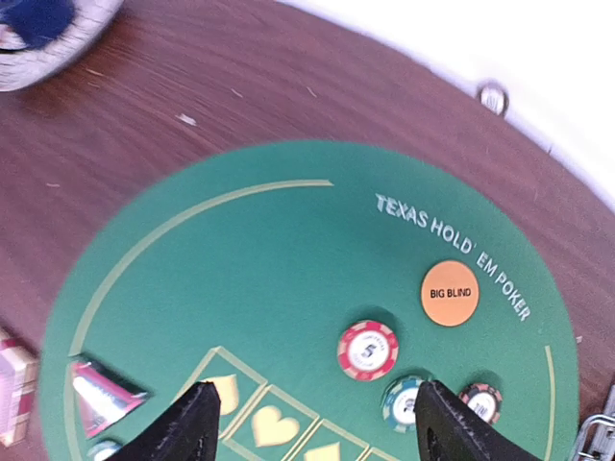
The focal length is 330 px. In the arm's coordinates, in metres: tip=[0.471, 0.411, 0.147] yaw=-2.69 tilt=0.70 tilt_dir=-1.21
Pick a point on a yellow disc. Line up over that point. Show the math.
Yellow disc: at (449, 290)
Spot straight below the gripper: (304, 359)
Error right in the image ≈ 0.108 m
Error up in the image ≈ 0.044 m
Image right, in the arm's axes = (cos(yaw), sin(yaw)) = (cos(-2.69), sin(-2.69)) = (-0.900, -0.436)
Image up, in the arm's axes = (-sin(yaw), cos(yaw)) = (0.436, -0.900)
Move = error right × image right + error up × image up = 0.108 × (-0.900, -0.436) + 0.044 × (0.436, -0.900) = (-0.078, -0.087) m
Target = tip + move = (0.471, 0.411) + (-0.078, -0.087) = (0.393, 0.324) m
Length of the move = √((-0.078)² + (-0.087)²) = 0.117 m
Lined up before moving (within 0.02 m)? 0.117 ≥ 0.02, so no
